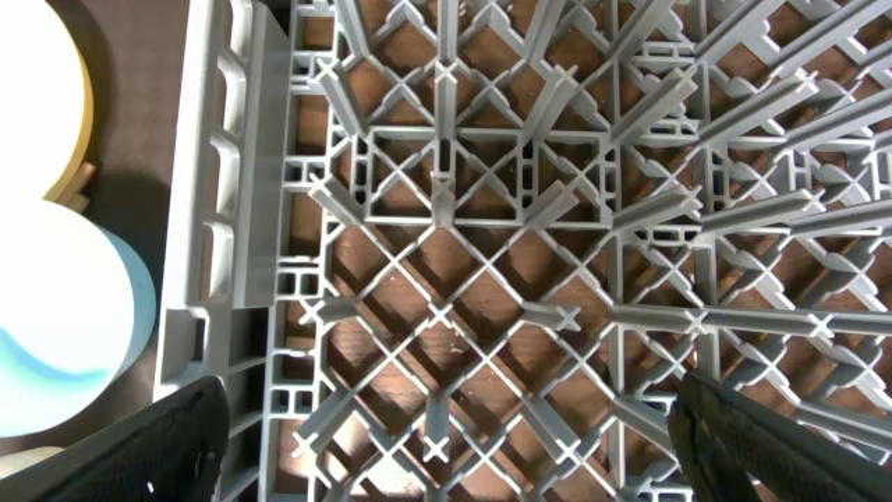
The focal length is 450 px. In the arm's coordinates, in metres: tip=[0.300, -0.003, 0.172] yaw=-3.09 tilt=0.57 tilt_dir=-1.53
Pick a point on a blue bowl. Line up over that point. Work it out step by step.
Blue bowl: pixel (56, 321)
Where the gripper would land: (442, 348)
Error right in the image ≈ -0.235 m
Error up in the image ≈ 0.015 m
Image right, in the arm's axes = (cos(yaw), sin(yaw)) = (cos(-3.09), sin(-3.09)) = (-0.999, -0.052)
Image up, in the arm's axes = (-sin(yaw), cos(yaw)) = (0.052, -0.999)
Move = error right × image right + error up × image up = -0.235 × (-0.999, -0.052) + 0.015 × (0.052, -0.999) = (0.236, -0.003) m
Target = tip + move = (0.300, -0.003) + (0.236, -0.003) = (0.536, -0.006) m
Distance to move = √(0.236² + (-0.003)²) = 0.236 m
Already lined up (within 0.02 m)? 0.236 ≥ 0.02, so no
